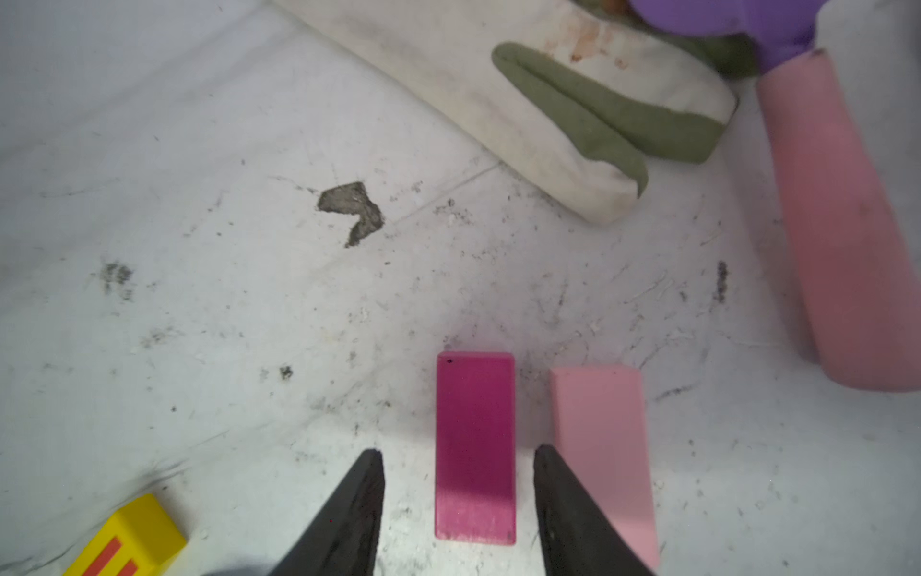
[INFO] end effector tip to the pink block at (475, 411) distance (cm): 2.5
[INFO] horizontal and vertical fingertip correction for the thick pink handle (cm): right 11.0 and up 9.0
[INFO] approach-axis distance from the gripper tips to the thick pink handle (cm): 5.3
